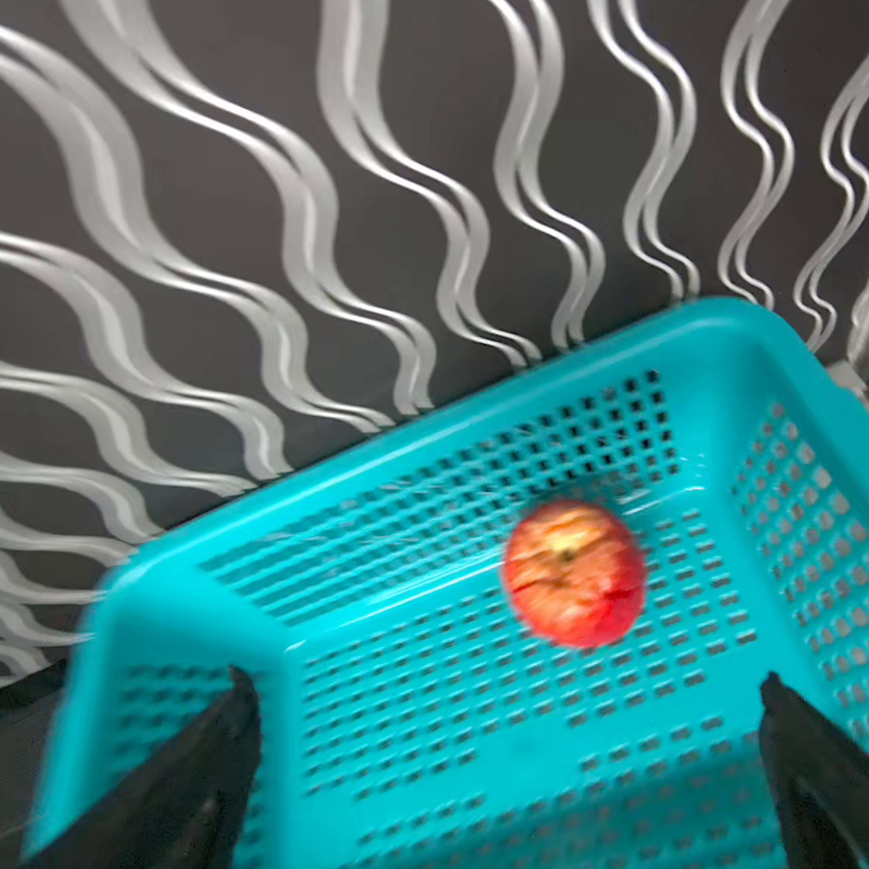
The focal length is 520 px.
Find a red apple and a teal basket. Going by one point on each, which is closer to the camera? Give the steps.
Red apple: at (574, 562), depth ≈ 24.0 cm
Teal basket: at (482, 761), depth ≈ 26.4 cm
Depths: 24.0 < 26.4
Answer: red apple
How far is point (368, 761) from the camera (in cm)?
28.0
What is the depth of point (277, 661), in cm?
31.4
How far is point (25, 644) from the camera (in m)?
0.323
